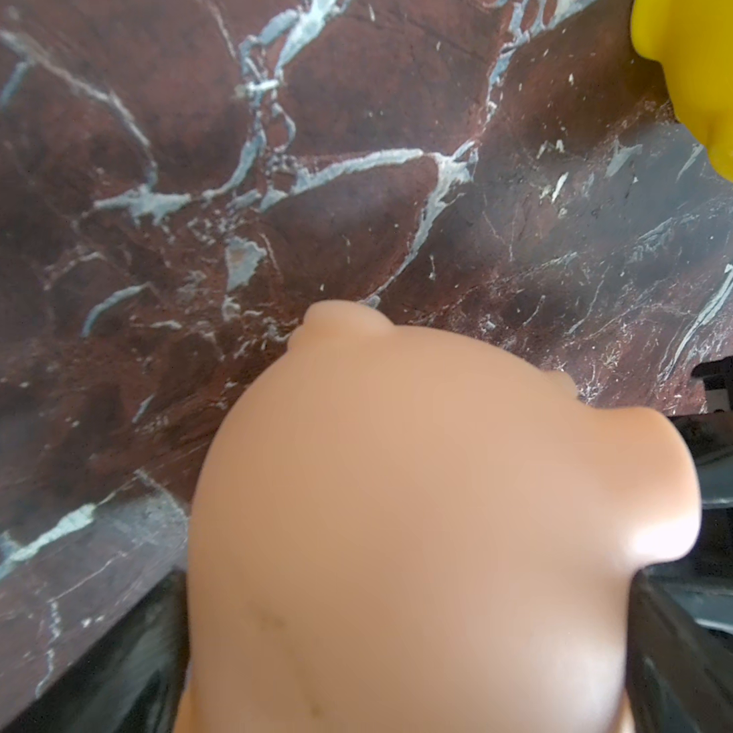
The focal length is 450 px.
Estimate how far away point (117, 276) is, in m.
0.109
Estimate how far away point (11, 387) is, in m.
0.104
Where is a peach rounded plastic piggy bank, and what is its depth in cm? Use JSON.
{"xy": [430, 517], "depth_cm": 7.3}
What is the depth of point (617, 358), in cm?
24.7
